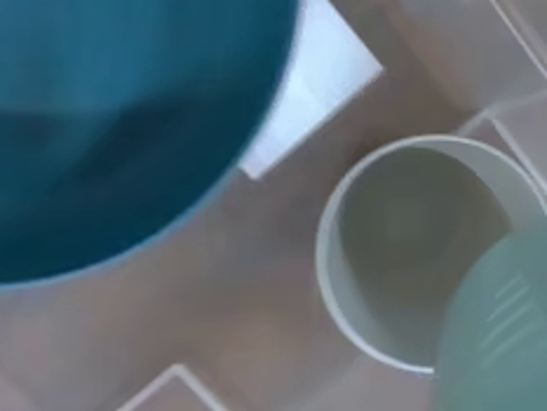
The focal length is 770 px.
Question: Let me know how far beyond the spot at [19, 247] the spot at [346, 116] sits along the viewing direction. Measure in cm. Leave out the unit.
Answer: 4.7

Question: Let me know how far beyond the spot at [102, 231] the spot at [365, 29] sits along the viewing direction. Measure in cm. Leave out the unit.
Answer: 4.8

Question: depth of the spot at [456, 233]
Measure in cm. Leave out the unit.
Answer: 32.6

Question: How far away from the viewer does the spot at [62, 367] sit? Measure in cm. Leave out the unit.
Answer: 34.3

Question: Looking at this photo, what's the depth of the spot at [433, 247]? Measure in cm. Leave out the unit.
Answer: 32.8

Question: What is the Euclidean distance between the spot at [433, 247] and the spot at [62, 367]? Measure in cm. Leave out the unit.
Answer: 16.6

